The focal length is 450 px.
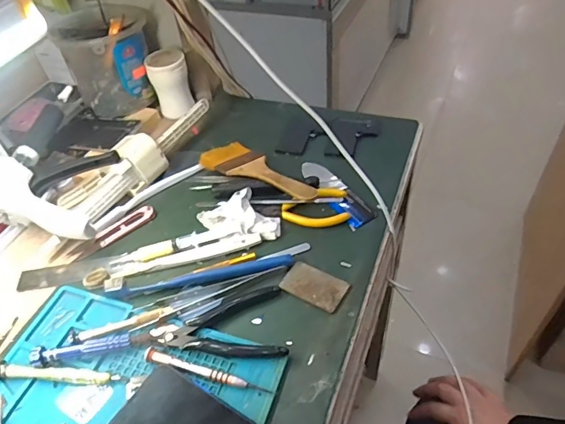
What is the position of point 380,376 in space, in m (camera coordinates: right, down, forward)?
(0.249, 0.418, 1.131)

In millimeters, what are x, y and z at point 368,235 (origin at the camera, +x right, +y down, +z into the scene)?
(89, 25, 467)

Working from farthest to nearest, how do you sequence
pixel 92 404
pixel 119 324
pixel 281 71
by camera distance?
pixel 281 71
pixel 119 324
pixel 92 404

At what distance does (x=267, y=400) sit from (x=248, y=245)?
0.532ft

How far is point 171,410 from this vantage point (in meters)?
0.344

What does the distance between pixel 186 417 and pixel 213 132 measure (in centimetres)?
39.3

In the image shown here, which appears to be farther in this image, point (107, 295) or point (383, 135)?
point (383, 135)

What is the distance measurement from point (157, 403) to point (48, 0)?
55.6 centimetres

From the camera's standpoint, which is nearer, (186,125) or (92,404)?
(92,404)

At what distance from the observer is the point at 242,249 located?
0.466m

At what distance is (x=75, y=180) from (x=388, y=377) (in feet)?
2.954

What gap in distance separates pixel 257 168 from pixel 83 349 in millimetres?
262

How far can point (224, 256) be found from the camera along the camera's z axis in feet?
1.527

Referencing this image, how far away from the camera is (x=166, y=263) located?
0.464 meters

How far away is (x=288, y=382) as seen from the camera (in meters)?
0.369

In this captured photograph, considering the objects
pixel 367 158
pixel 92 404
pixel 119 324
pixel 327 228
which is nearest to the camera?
pixel 92 404

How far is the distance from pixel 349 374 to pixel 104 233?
324 mm

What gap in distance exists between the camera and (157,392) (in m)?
0.355

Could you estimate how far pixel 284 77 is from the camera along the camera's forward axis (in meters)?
1.287

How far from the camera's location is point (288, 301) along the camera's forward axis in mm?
427

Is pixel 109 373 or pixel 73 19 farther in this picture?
pixel 73 19

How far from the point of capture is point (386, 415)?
3.497 ft

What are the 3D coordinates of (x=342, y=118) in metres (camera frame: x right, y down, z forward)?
(0.079, -0.123, 0.599)
